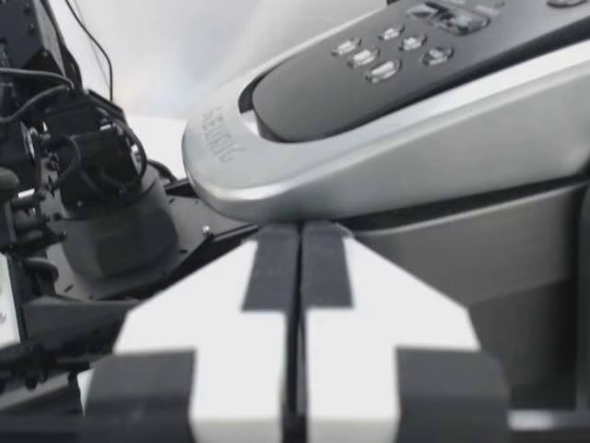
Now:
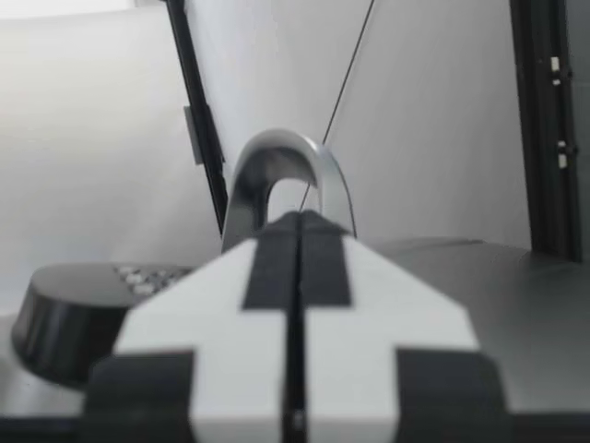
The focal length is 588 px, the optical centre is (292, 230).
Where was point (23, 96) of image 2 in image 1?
out of view
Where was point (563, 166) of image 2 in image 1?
out of view
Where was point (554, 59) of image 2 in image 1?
out of view
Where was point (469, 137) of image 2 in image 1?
out of view
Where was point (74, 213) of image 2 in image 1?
out of view
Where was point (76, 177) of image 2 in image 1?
out of view
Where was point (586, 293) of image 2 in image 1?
out of view
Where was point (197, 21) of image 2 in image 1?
out of view
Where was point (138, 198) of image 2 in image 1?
out of view
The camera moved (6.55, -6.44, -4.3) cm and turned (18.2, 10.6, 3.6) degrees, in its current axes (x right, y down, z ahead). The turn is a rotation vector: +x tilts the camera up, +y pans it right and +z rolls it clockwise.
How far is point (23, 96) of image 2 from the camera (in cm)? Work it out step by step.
Same point in image 1: out of view, so can't triangulate
Depth ≈ 85.3 cm
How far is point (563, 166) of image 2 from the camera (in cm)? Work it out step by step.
Same point in image 1: out of view, so can't triangulate
Depth ≈ 31.9 cm
